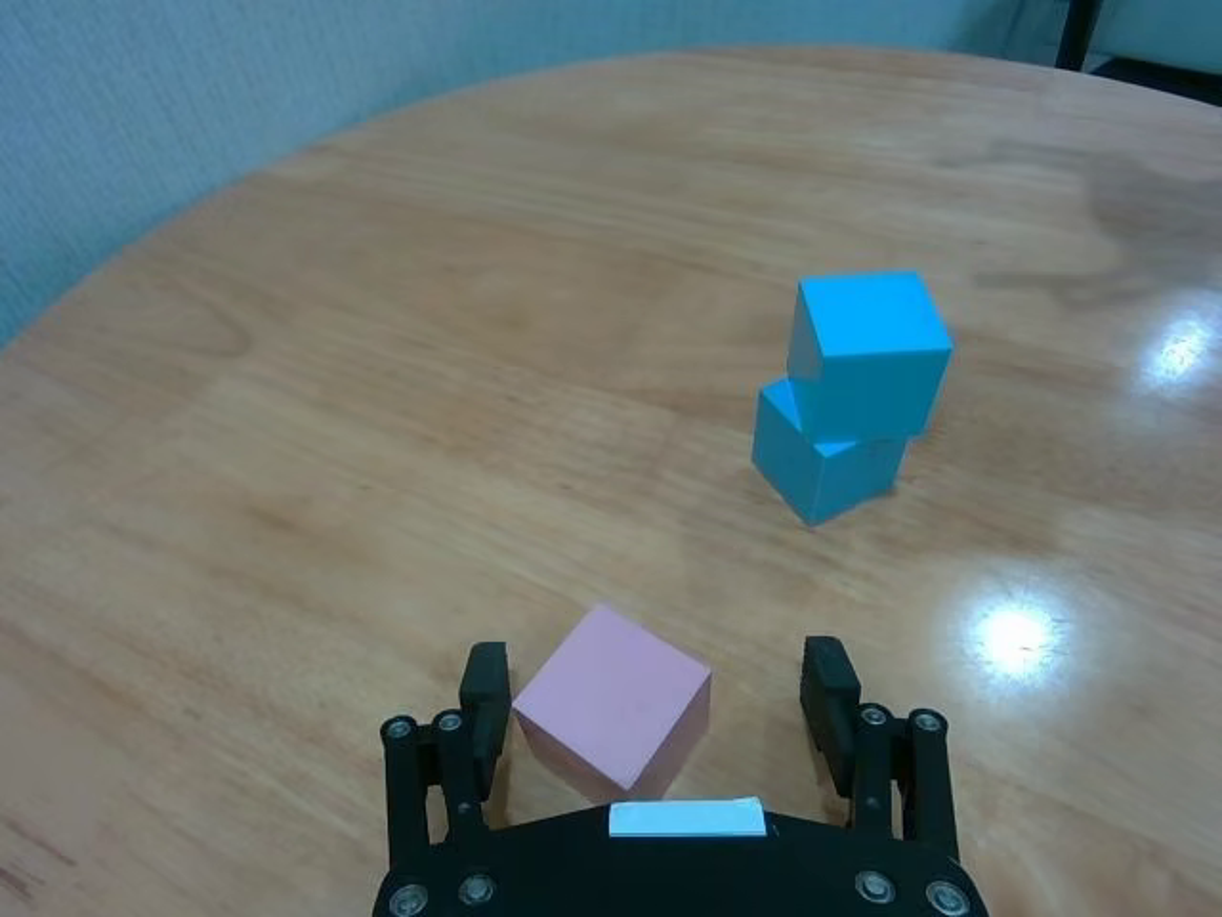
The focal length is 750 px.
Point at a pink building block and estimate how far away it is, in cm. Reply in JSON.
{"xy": [611, 702], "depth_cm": 15.2}
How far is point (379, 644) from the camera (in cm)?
20.0
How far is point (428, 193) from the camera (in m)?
0.354
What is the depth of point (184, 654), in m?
0.203
